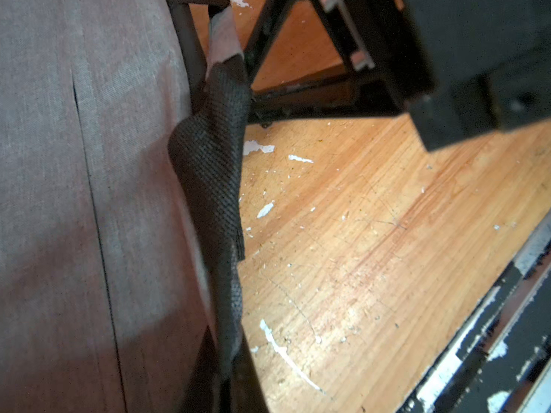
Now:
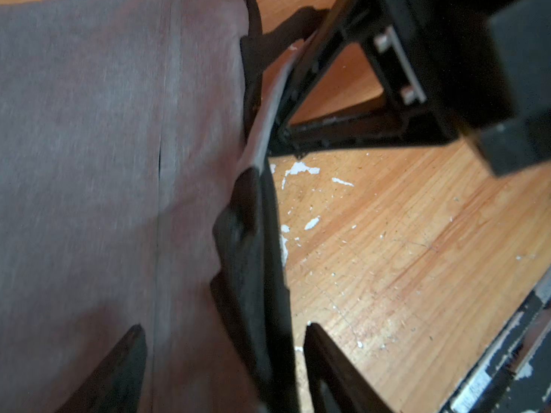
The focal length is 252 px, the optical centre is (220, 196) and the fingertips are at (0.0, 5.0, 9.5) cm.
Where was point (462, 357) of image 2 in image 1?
[431, 343]
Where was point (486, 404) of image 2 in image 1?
[455, 389]
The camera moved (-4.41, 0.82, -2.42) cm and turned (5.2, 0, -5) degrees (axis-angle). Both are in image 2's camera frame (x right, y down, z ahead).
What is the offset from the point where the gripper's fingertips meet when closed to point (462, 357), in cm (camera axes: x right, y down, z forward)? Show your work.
Match in image 1: (431, 343)
Lens distortion: small
With the camera's turn undone = (431, 343) rotated by (-5.2, 0, 5) degrees = (429, 395)
Disparity in y = 395 − 357 = 38 px
Pixels from centre = 395 − 196 = 199 px
Depth = (focal length × move down − pixels from centre × move ahead) / disparity = (252 × 0.82 − 199 × (-2.42)) / 38 = (206.64 − (-481.58)) / 38 = 688.22 / 38 = 18.1 cm
Right of the camera ≈ 17.5 cm
Down from the camera ≈ 11.0 cm
From the fingertips = (right, down, depth) − fingertips = (17.5, 11.0, 18.1) − (0.0, 5.0, 9.5) = (17.5, 6.0, 8.6) cm
Between the fingers? no
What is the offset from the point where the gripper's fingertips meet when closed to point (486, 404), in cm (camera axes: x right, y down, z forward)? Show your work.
Match in image 1: (455, 389)
Lens distortion: small
With the camera's turn undone = (455, 389) rotated by (-5.2, 0, 5) degrees = (454, 450)
Disparity in y = 450 − 404 = 46 px
Pixels from centre = 450 − 196 = 254 px
Depth = (focal length × move down − pixels from centre × move ahead) / disparity = (252 × 0.82 − 254 × (-2.42)) / 46 = (206.64 − (-614.68)) / 46 = 821.32 / 46 = 17.9 cm
Right of the camera ≈ 19.0 cm
Down from the camera ≈ 14.0 cm
From the fingertips = (right, down, depth) − fingertips = (19.0, 14.0, 17.9) − (0.0, 5.0, 9.5) = (19.0, 9.0, 8.4) cm
Between the fingers? no
